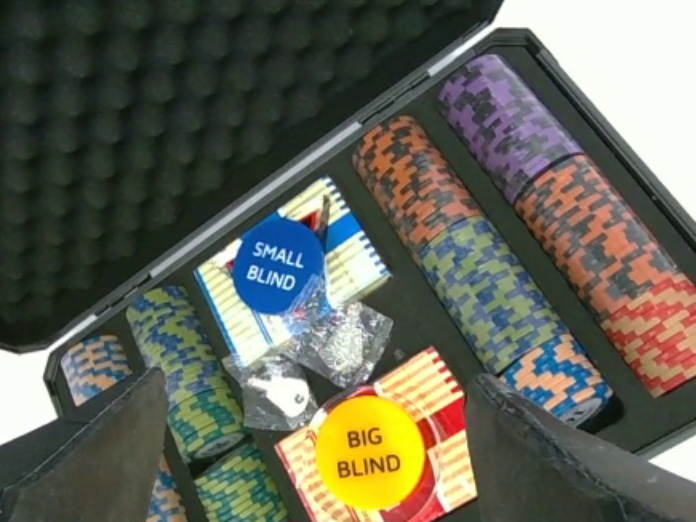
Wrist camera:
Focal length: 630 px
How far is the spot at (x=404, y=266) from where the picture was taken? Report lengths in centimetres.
Depth: 30.9 cm.
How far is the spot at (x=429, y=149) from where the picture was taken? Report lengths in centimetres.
Depth: 31.3 cm.
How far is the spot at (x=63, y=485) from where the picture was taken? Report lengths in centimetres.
Depth: 8.6 cm.
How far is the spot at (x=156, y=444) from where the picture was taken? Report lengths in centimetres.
Depth: 13.7 cm.
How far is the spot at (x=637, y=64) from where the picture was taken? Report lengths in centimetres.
Depth: 35.6 cm.
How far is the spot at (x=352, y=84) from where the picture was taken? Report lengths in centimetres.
Depth: 33.6 cm.
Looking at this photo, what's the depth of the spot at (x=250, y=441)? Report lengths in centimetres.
About 31.5 cm.
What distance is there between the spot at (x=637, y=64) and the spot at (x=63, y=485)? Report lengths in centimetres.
Somewhere around 36.1 cm.
